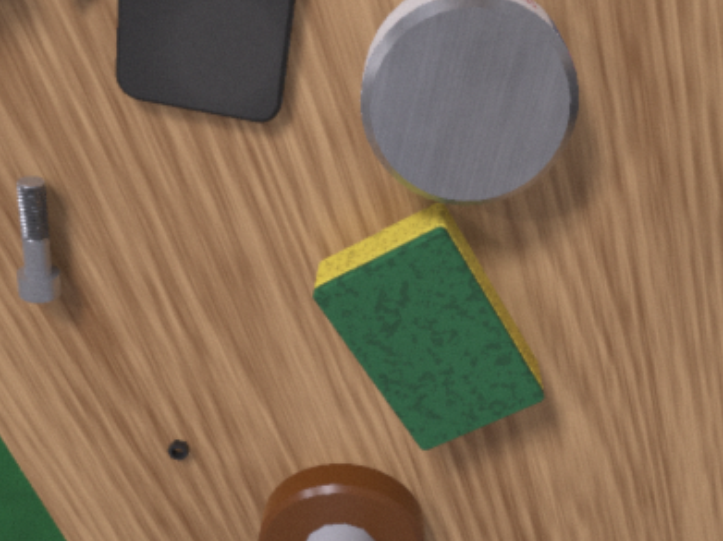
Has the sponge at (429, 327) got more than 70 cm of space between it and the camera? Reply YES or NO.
NO.
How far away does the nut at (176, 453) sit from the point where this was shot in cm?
49.1
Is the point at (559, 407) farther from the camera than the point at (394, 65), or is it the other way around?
point at (559, 407)
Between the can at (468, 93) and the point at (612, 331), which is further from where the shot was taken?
point at (612, 331)
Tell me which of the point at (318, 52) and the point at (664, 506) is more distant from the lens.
point at (664, 506)
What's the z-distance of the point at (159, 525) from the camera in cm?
52.0
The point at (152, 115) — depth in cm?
40.4
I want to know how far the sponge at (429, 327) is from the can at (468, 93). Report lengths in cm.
11.0
